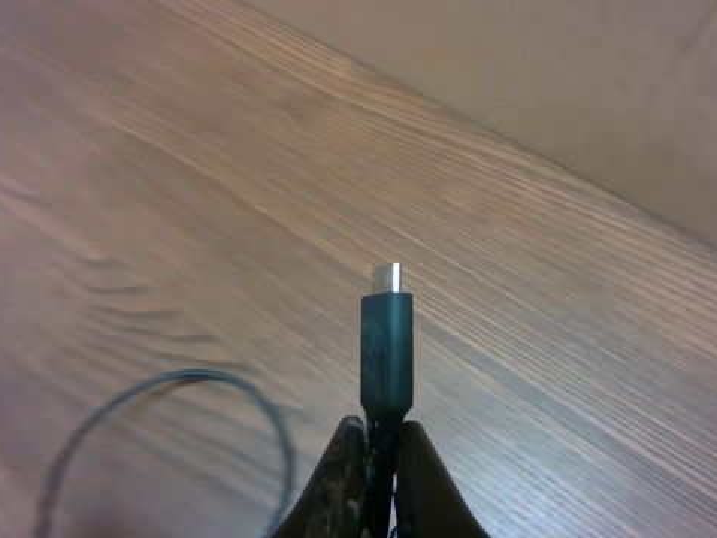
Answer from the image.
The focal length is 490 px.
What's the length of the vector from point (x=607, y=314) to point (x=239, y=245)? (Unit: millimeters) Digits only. 256
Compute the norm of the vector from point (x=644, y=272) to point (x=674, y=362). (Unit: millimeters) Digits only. 64
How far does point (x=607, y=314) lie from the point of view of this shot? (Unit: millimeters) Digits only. 309
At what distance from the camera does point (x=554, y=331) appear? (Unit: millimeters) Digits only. 306
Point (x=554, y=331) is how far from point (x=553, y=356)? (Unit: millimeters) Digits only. 17
